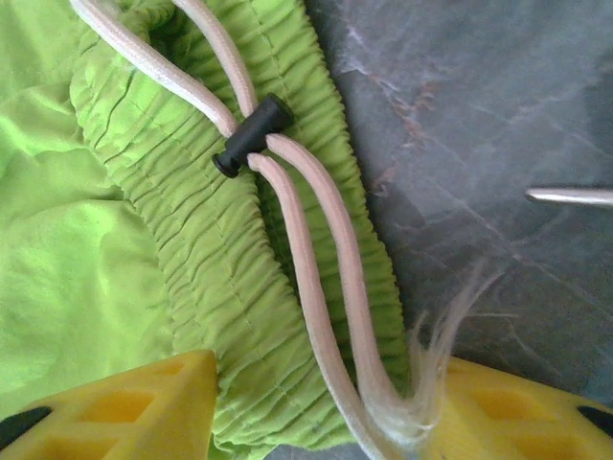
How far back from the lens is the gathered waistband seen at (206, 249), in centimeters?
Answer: 10.5
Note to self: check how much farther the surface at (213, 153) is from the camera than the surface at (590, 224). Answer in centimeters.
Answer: 4.1
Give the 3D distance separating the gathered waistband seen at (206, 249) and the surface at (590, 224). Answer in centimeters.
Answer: 8.8
